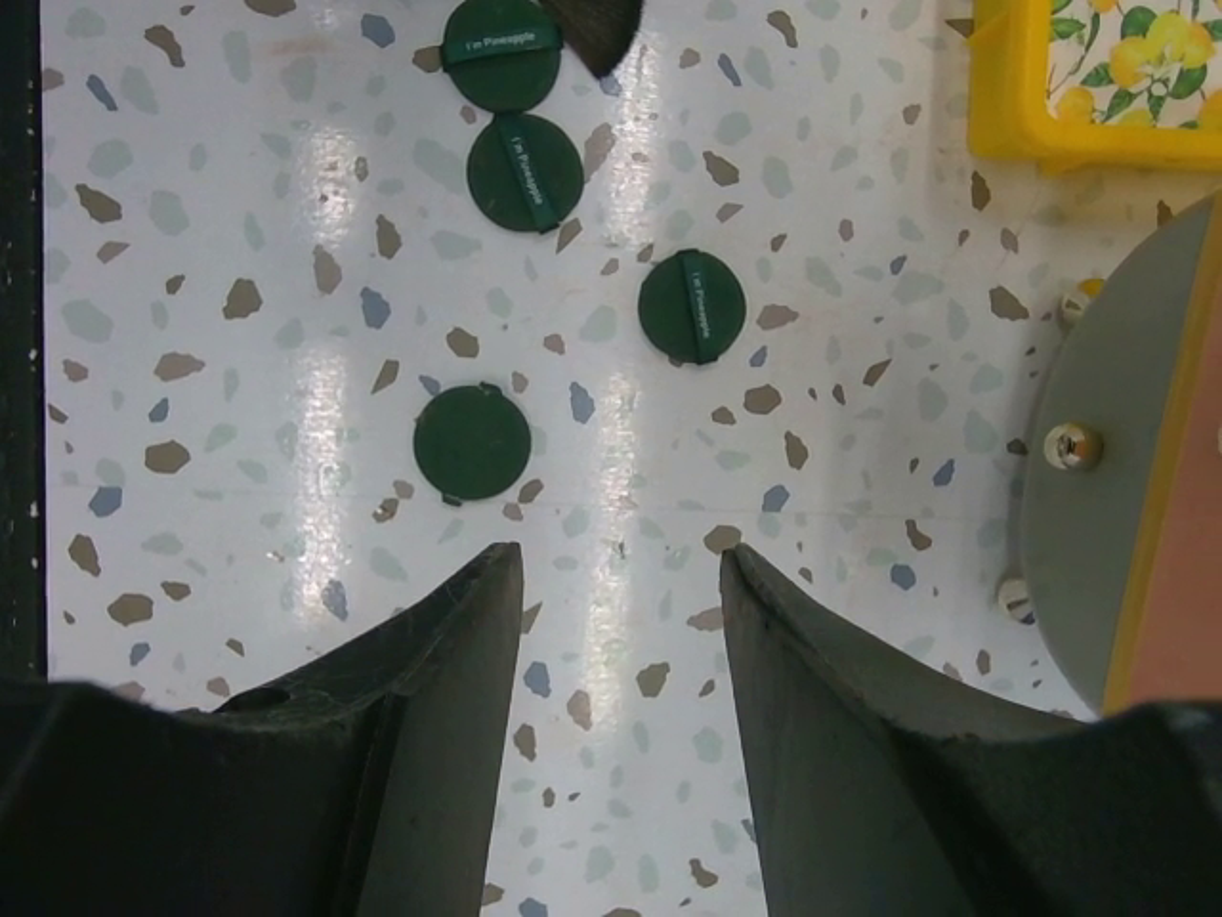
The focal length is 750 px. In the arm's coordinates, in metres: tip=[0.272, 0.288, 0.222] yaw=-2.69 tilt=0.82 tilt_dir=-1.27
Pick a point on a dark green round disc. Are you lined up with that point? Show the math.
Dark green round disc: at (472, 434)
Going straight down, the gripper lands at: (552, 477)
Error right in the picture ~ -0.036 m
Error up in the picture ~ 0.021 m
Picture right, in the arm's axes = (cos(yaw), sin(yaw)) = (cos(-2.69), sin(-2.69)) = (-0.900, -0.436)
Picture up, in the arm's axes = (-sin(yaw), cos(yaw)) = (0.436, -0.900)
Move = error right * picture right + error up * picture up = -0.036 * (-0.900, -0.436) + 0.021 * (0.436, -0.900) = (0.042, -0.003) m
Goal = tip + move = (0.272, 0.288) + (0.042, -0.003) = (0.314, 0.285) m
Distance to move = sqrt(0.042**2 + (-0.003)**2) = 0.042 m
Lined up (within 0.02 m)? 0.042 >= 0.02, so no
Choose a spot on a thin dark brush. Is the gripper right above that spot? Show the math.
Thin dark brush: at (600, 27)
Going straight down, the gripper lands at: (552, 477)
Error right in the picture ~ 0.022 m
Error up in the picture ~ 0.204 m
Picture right, in the arm's axes = (cos(yaw), sin(yaw)) = (cos(-2.69), sin(-2.69)) = (-0.900, -0.436)
Picture up, in the arm's axes = (-sin(yaw), cos(yaw)) = (0.436, -0.900)
Move = error right * picture right + error up * picture up = 0.022 * (-0.900, -0.436) + 0.204 * (0.436, -0.900) = (0.069, -0.193) m
Goal = tip + move = (0.272, 0.288) + (0.069, -0.193) = (0.341, 0.095) m
Distance to move = sqrt(0.069**2 + (-0.193)**2) = 0.205 m
Lined up (within 0.02 m)? 0.205 >= 0.02, so no
